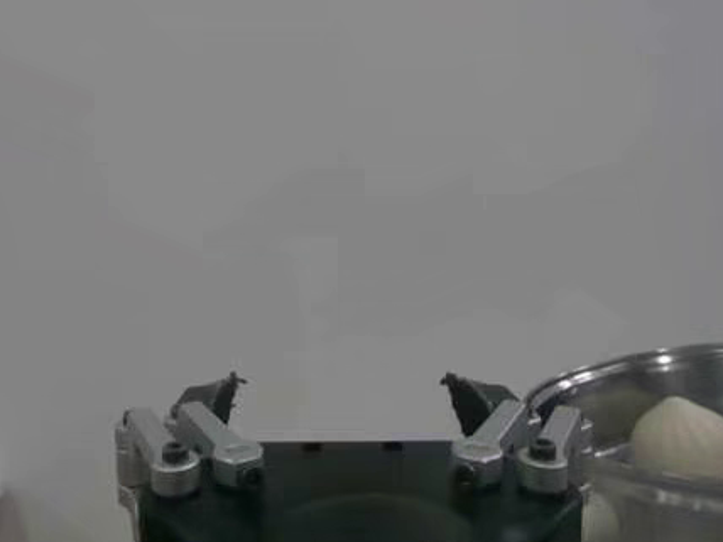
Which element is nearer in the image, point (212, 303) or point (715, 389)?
point (715, 389)

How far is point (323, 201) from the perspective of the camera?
2.153 ft

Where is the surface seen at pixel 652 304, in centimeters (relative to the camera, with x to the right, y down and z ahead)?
(34.2, 4.0, 68.8)

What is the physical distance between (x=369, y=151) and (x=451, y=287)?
18.8cm

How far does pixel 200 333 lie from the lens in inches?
26.04

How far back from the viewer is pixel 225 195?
649mm

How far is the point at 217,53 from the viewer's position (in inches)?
25.03

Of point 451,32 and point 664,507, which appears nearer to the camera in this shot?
point 664,507

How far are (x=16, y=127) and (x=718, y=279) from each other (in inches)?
33.60

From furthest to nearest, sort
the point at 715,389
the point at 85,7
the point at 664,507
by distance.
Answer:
the point at 85,7 → the point at 715,389 → the point at 664,507

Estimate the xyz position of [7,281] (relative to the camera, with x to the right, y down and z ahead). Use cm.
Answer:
(-43.2, 1.2, 64.2)

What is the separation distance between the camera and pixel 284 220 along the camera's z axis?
0.655m

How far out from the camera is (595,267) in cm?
68.1

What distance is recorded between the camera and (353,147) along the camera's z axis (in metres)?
0.653

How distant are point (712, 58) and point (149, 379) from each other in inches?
29.98

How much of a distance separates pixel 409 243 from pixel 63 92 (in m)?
0.449

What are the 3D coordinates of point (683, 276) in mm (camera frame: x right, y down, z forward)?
(376, 6, 688)

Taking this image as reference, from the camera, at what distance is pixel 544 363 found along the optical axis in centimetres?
68.7

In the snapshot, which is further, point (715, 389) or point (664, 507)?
point (715, 389)

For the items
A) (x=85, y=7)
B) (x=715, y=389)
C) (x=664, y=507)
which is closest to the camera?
(x=664, y=507)

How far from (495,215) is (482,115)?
0.116 m

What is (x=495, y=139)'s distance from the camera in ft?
2.172

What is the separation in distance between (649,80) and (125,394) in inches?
28.49
